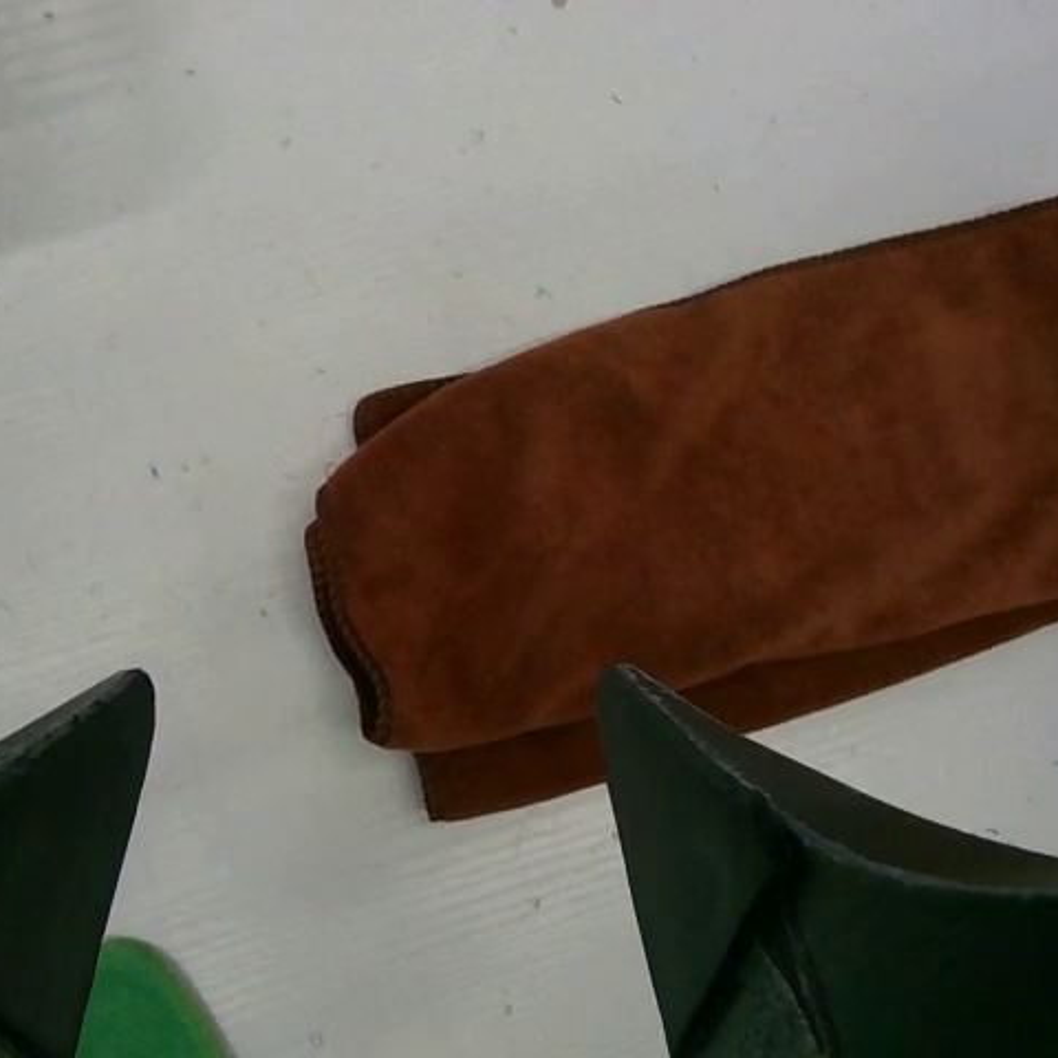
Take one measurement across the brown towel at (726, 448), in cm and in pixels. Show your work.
Physical size ≈ 15.9 cm
Opposite edges: (681, 303), (810, 711)
Size in the image = √((810 - 681)² + (711 - 303)²) = 428 px
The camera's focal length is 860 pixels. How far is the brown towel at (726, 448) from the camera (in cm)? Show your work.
Depth = focal length · physical size / size in the image = 860 · 15.9 / 428 = 31.9 cm
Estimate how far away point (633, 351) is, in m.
0.321
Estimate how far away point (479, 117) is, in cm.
33.5
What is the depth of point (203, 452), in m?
0.307
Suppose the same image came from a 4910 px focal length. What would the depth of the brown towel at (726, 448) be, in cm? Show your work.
Depth = focal length · physical size / size in the image = 4910 · 15.9 / 428 = 182.4 cm
